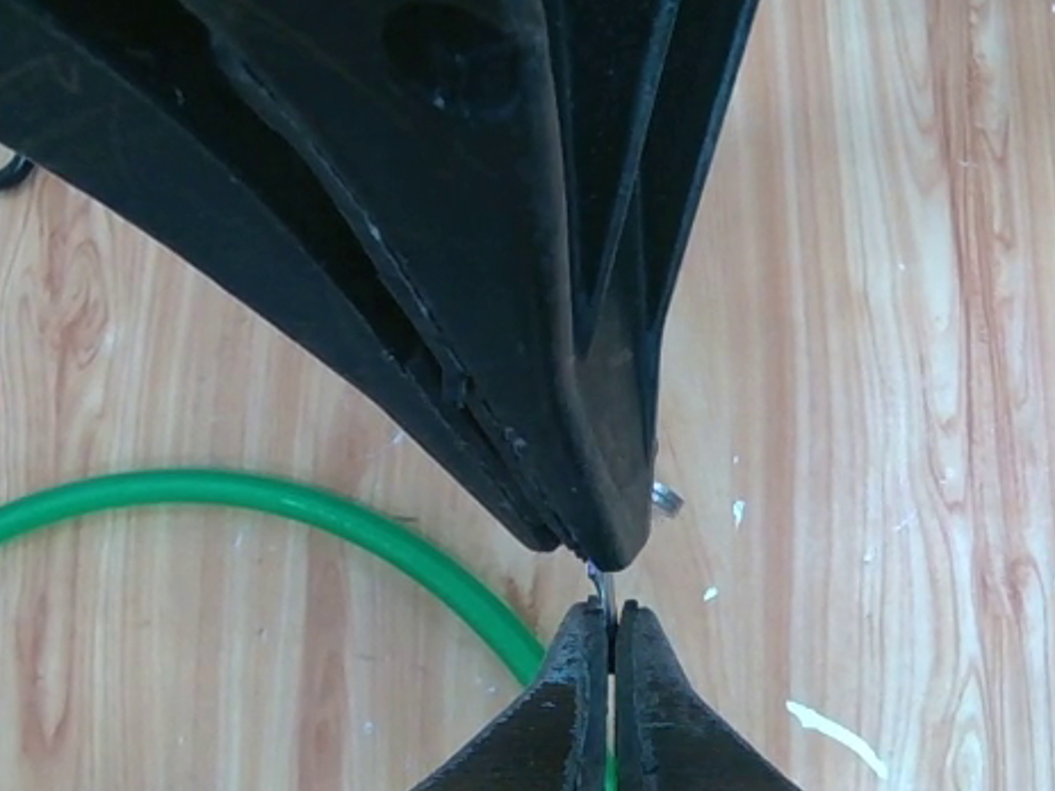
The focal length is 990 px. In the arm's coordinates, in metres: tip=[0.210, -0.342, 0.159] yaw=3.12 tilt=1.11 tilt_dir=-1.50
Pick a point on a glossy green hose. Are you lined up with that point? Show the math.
Glossy green hose: at (301, 502)
Spot straight below the gripper: (704, 674)
Offset right in the image ≈ -0.123 m
Offset up in the image ≈ 0.051 m
Image right, in the arm's axes = (cos(yaw), sin(yaw)) = (cos(3.12), sin(3.12)) = (-1.000, 0.022)
Image up, in the arm's axes = (-sin(yaw), cos(yaw)) = (-0.022, -1.000)
Move = offset right × image right + offset up × image up = -0.123 × (-1.000, 0.022) + 0.051 × (-0.022, -1.000) = (0.122, -0.054) m
Target = tip + move = (0.210, -0.342) + (0.122, -0.054) = (0.332, -0.396) m
Length of the move = √(0.122² + (-0.054)²) = 0.133 m
Lined up (within 0.02 m)? 0.133 ≥ 0.02, so no
